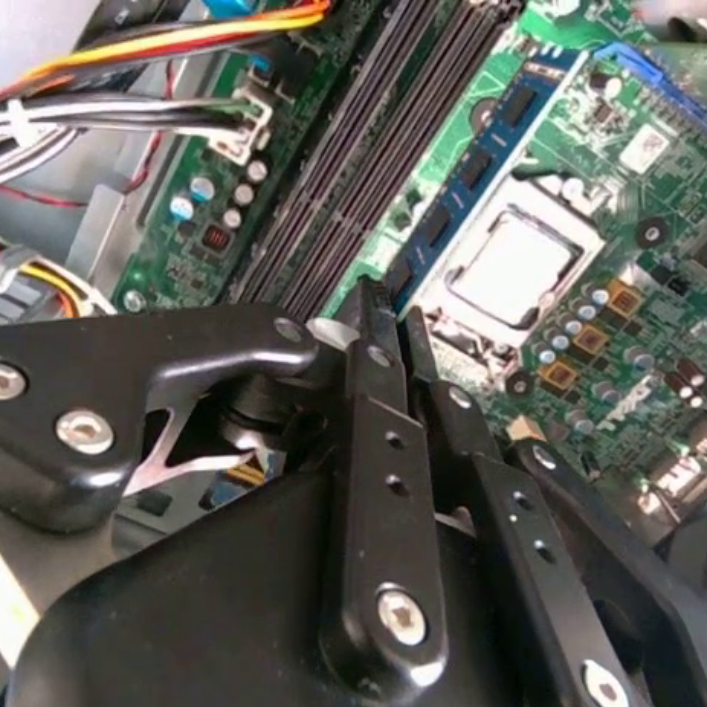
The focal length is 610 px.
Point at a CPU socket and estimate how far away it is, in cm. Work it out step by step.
Position in the image: (516, 264)
Opposite edges: (460, 327), (560, 200)
Size in the image = √((560 − 460)² + (327 − 200)²) = 162 px
Actual size ≈ 5.6 cm
Depth = focal length × actual size / size in the image = 610 × 5.6 / 162 = 21.1 cm
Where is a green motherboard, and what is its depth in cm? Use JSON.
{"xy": [704, 200], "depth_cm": 21.1}
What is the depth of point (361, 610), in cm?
6.4
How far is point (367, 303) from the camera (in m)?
0.154
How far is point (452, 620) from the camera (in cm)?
7.6
